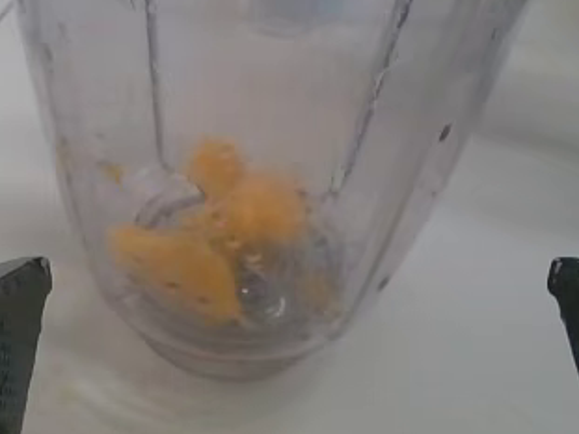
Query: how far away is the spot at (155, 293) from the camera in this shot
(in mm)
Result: About 193 mm.
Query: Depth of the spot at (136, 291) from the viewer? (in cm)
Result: About 19.7 cm.
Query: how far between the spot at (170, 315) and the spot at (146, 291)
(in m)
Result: About 0.013 m.
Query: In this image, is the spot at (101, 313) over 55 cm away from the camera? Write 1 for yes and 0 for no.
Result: 0
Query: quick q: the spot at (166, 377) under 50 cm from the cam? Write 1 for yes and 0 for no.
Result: 1
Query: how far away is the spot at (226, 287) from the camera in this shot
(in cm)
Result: About 18.5 cm.
